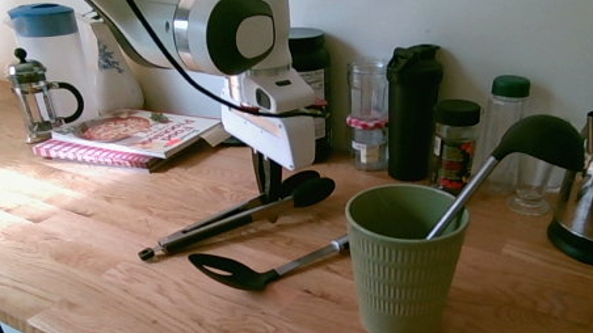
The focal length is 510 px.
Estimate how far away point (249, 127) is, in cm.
73.7
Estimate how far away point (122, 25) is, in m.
0.580
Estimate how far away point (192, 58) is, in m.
0.572
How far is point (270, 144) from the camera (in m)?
0.704
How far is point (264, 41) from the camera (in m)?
0.597
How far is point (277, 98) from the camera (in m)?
0.639
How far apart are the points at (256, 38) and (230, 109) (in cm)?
20.1
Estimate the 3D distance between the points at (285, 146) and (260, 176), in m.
0.127
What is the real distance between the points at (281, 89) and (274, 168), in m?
0.134
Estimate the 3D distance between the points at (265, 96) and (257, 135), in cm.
9.1
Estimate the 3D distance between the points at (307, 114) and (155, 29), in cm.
20.2
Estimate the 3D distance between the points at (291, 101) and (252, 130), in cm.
10.9
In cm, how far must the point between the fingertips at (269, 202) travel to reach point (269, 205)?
1.5
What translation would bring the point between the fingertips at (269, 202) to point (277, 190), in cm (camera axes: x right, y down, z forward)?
1.5, -1.6, -2.2
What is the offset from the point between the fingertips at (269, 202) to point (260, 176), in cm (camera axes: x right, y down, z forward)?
-1.0, -3.8, -2.8
